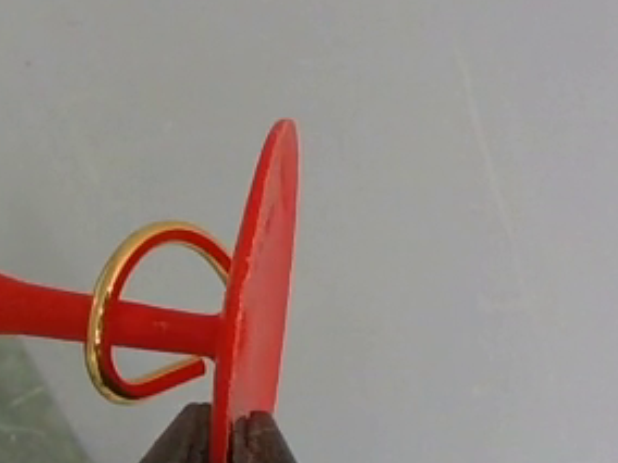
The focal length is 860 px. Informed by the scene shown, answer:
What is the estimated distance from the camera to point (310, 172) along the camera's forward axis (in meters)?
0.374

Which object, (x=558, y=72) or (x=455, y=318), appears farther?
(x=455, y=318)

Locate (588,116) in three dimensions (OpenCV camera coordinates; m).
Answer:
(0.102, -0.042, 0.325)

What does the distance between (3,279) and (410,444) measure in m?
0.317

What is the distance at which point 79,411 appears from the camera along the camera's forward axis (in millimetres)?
511

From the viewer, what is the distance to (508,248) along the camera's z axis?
36.1 centimetres

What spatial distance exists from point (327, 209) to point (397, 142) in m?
0.046

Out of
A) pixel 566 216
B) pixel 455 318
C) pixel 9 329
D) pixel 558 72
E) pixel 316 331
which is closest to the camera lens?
pixel 9 329

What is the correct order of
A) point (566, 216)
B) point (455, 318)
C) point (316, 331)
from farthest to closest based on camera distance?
point (316, 331) > point (455, 318) > point (566, 216)

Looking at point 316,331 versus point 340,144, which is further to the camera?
point 316,331

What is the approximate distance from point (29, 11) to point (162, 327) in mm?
288

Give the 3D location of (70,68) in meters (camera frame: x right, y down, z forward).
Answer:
(-0.109, -0.074, 0.393)

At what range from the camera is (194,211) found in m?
0.408

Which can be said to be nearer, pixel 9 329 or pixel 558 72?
pixel 9 329

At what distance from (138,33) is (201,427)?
276 millimetres

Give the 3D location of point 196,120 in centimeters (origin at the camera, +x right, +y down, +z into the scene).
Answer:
(-5.0, -4.8, 38.3)

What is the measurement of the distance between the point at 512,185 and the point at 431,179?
0.106 ft

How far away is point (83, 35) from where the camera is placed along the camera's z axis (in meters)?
0.383

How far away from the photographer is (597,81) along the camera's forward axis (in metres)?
0.319

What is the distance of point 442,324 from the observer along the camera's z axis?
0.388 meters

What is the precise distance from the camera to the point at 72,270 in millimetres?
453

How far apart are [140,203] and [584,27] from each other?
214 millimetres

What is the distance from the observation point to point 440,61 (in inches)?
13.19
